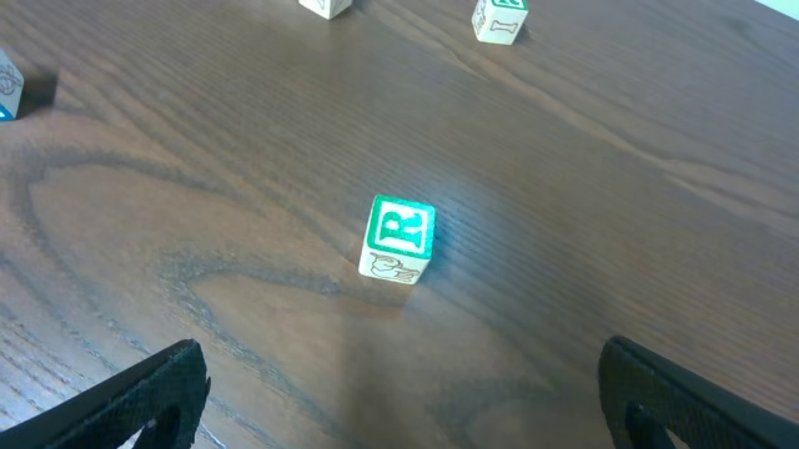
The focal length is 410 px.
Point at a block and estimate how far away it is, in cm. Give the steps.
Location: (401, 226)
Edges: (391, 279), (407, 201)
Span in the image = √((407 − 391)² + (279 − 201)²) = 80 px
Actual span ≈ 3.9 cm
Distance from the camera = focal length × actual span / span in the image = 410 × 3.9 / 80 = 20.0 cm
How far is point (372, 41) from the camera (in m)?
0.294
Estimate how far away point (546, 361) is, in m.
0.199
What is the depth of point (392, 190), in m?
0.233
